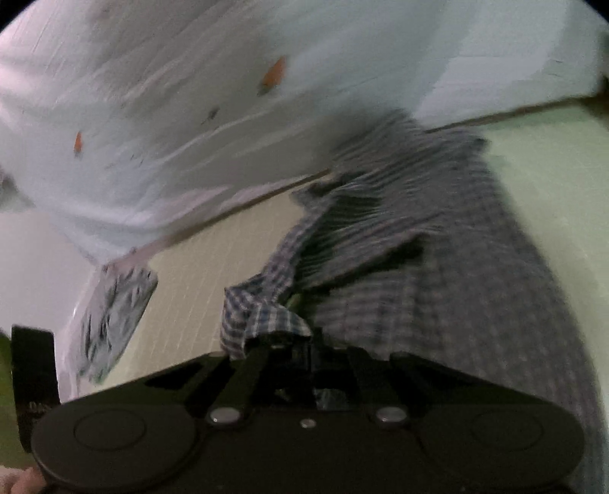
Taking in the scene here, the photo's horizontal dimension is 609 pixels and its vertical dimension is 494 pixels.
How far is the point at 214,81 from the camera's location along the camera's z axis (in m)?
0.345

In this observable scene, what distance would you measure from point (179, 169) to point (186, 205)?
0.288 ft

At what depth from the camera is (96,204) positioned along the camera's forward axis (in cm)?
53.7

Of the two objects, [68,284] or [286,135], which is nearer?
[286,135]

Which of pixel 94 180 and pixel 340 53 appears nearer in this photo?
pixel 340 53

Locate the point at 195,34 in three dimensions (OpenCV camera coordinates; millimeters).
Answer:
(-166, -329, 285)

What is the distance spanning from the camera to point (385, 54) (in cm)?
30.5

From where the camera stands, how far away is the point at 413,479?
1.39 inches

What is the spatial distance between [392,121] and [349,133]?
0.232 ft

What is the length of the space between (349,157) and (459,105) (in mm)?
203

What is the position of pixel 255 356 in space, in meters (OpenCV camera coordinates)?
(-0.018, 0.032, 0.091)

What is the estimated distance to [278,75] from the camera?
34.0 centimetres

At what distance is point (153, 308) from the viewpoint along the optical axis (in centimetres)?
56.7

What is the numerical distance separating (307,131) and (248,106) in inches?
3.99

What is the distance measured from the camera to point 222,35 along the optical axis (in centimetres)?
29.0

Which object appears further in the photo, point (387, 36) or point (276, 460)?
point (387, 36)

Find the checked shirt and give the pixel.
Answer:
(437, 274)

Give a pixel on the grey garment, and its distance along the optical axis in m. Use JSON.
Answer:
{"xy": [110, 315], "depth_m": 0.522}

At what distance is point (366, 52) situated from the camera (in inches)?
12.08
